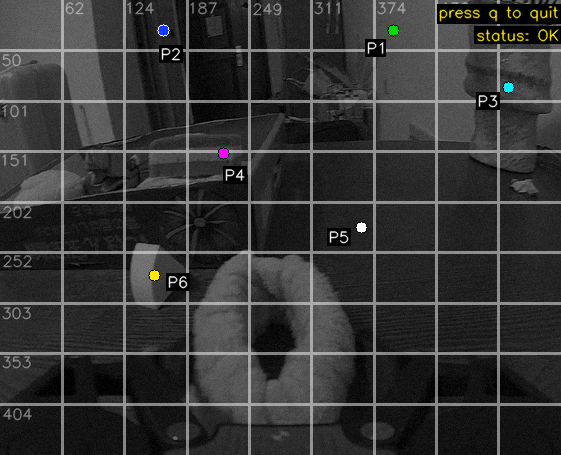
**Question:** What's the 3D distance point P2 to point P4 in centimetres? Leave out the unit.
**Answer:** 421.2

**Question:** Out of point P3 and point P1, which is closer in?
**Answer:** point P3

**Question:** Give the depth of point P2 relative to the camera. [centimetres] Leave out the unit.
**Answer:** 339.9

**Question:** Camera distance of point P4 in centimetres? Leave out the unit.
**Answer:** 25.4

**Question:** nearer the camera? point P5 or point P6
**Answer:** point P6

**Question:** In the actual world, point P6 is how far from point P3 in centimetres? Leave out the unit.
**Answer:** 43.9

